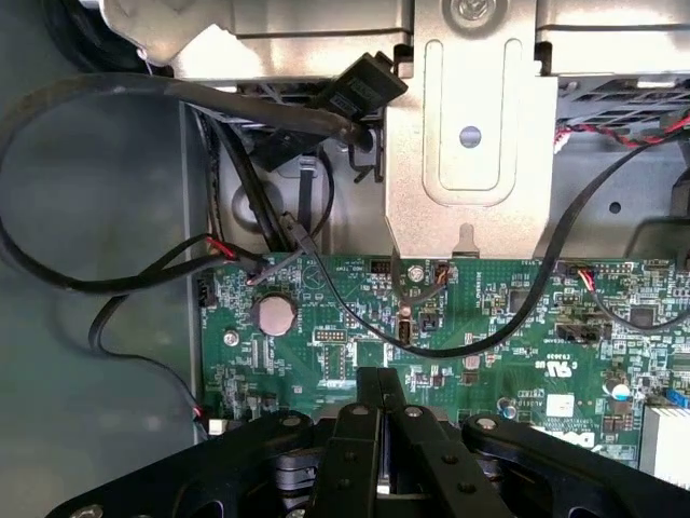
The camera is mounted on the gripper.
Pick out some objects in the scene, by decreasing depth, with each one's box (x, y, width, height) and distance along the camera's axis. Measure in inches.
- black cable: [296, 167, 18, 62]; 9.0 in
- black cable: [310, 148, 25, 90]; 8.8 in
- black cable: [191, 109, 34, 133]; 8.7 in
- black cable: [205, 115, 86, 138]; 8.7 in
- green circuit board: [199, 256, 491, 210]; 8.4 in
- black cable: [390, 249, 56, 57]; 8.3 in
- red wire: [554, 114, 136, 34]; 8.2 in
- black cable: [588, 288, 102, 45]; 8.0 in
- silver metal bracket: [385, 0, 172, 258]; 4.8 in

